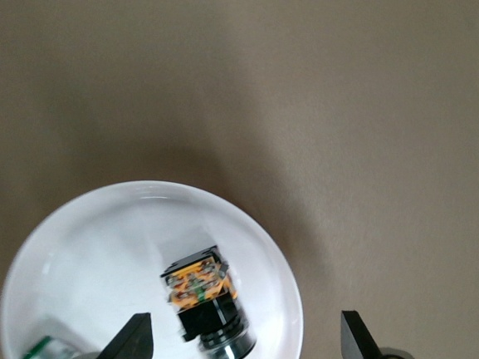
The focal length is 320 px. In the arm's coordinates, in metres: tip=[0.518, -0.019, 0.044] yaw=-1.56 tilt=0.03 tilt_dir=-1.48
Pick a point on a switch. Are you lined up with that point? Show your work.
Switch: pixel (207, 305)
Spot straight below the gripper: (248, 282)
Gap right in the image ≈ -0.024 m
Gap up in the image ≈ -0.004 m
Image right, in the arm's axes = (cos(yaw), sin(yaw)) = (cos(-1.56), sin(-1.56)) = (0.011, -1.000)
Image up, in the arm's axes = (-sin(yaw), cos(yaw)) = (1.000, 0.011)
Move = gap right × image right + gap up × image up = -0.024 × (0.011, -1.000) + (-0.004) × (1.000, 0.011) = (-0.004, 0.024) m
New position = tip + move = (0.518, -0.019) + (-0.004, 0.024) = (0.514, 0.005) m
Length of the move = √((-0.004)² + 0.024²) = 0.024 m
Lined up (within 0.02 m)? 0.024 ≥ 0.02, so no
